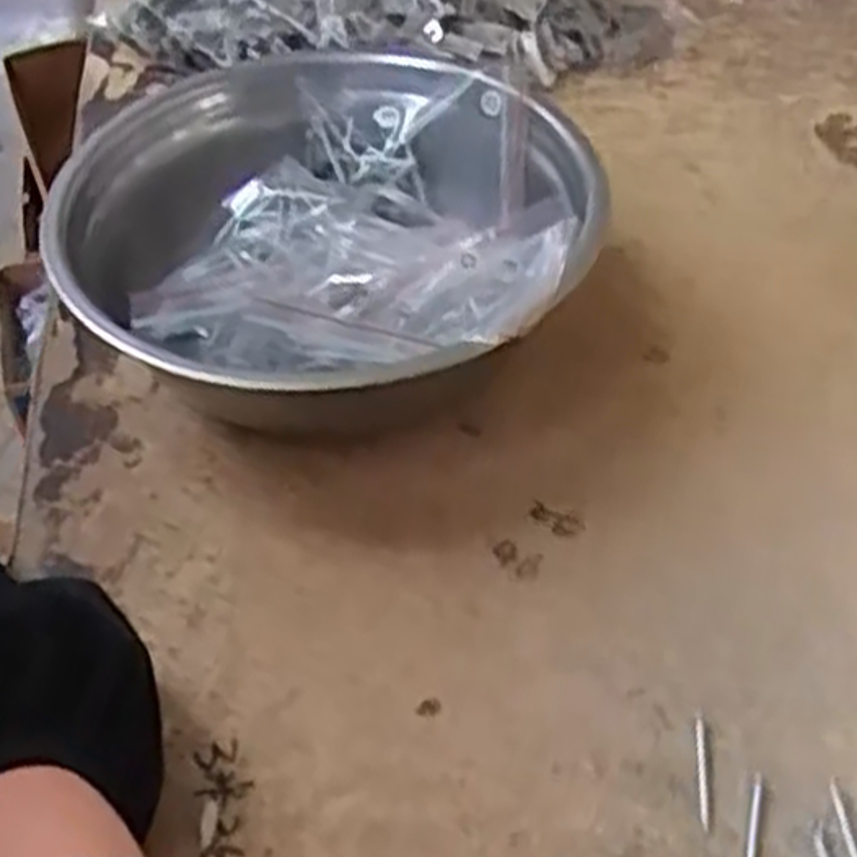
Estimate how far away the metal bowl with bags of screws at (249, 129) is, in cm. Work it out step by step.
Opposite edges: (38, 235), (606, 235)
True span ~ 22.5 cm
Span in the image = 606 - 38 = 568 px
Focal length ~ 1220 px
Depth = focal length * true span / span in the image = 1220 * 22.5 / 568 = 48.3 cm
